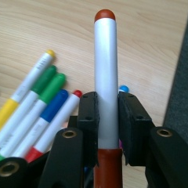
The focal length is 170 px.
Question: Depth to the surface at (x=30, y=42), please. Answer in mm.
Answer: 272mm

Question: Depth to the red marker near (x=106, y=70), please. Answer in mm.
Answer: 114mm

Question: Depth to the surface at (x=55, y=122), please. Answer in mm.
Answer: 213mm

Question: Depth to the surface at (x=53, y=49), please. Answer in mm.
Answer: 267mm

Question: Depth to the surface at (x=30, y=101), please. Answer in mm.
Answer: 224mm

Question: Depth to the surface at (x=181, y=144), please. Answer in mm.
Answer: 64mm

